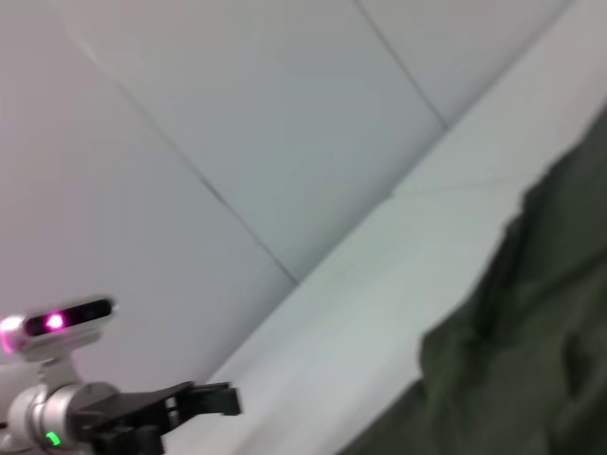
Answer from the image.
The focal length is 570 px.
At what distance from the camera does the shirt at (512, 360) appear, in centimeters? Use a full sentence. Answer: The distance between the lens and the shirt at (512, 360) is 42.0 centimeters.
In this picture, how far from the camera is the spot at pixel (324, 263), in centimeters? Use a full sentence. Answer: The camera is separated from the spot at pixel (324, 263) by 96.4 centimeters.
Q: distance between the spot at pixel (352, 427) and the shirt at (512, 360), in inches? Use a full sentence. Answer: Measured in 3D, the distance from the spot at pixel (352, 427) to the shirt at (512, 360) is 7.1 inches.
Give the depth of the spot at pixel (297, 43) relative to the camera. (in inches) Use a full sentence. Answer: The spot at pixel (297, 43) appears at a camera distance of 39.3 inches.
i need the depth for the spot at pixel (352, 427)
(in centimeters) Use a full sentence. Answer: In this image, the depth of the spot at pixel (352, 427) is roughly 53.3 centimeters.
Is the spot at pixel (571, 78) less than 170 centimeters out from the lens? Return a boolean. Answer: true
